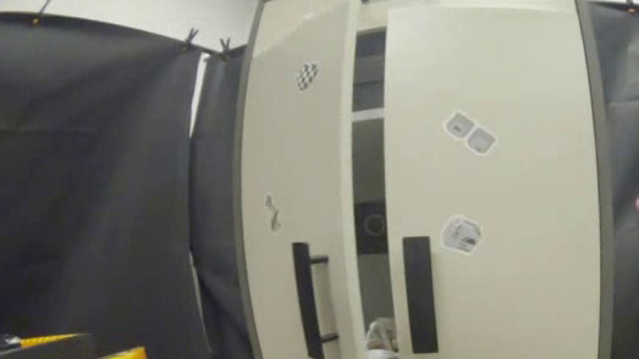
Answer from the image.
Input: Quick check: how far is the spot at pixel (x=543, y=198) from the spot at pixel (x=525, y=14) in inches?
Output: 11.2 inches.
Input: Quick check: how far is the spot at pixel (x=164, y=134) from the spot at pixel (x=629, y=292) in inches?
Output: 58.0 inches.
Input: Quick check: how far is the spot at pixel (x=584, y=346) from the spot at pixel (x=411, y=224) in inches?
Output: 11.2 inches.
